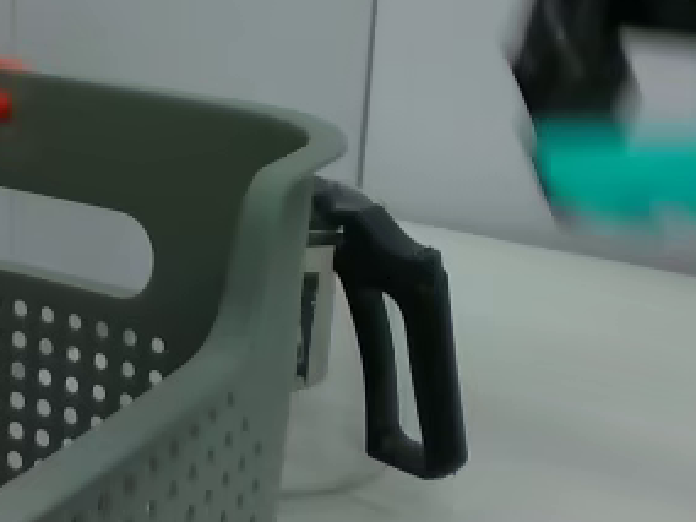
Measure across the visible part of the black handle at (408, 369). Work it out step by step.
True size ≈ 10.9 cm
Opposite edges: (373, 203), (431, 477)
Apparent size = √((431 − 373)² + (477 − 203)²) = 280 px
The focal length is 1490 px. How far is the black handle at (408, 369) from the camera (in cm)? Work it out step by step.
Distance from the camera = focal length × true size ÷ apparent size = 1490 × 10.9 ÷ 280 = 58.0 cm
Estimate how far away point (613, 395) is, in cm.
73.1
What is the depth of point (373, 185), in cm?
101.8
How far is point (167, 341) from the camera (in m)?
0.43
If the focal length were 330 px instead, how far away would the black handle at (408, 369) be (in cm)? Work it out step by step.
Distance from the camera = focal length × true size ÷ apparent size = 330 × 10.9 ÷ 280 = 12.8 cm
